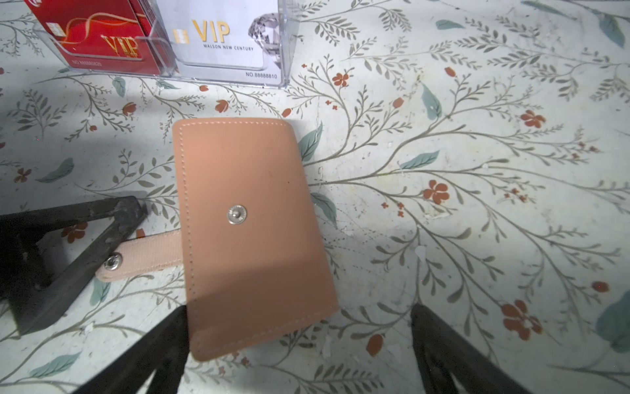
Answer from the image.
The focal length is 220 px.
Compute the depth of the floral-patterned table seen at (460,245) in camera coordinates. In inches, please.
5.3 inches

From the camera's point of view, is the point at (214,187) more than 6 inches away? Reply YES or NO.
NO

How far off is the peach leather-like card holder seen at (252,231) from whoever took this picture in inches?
4.2 inches

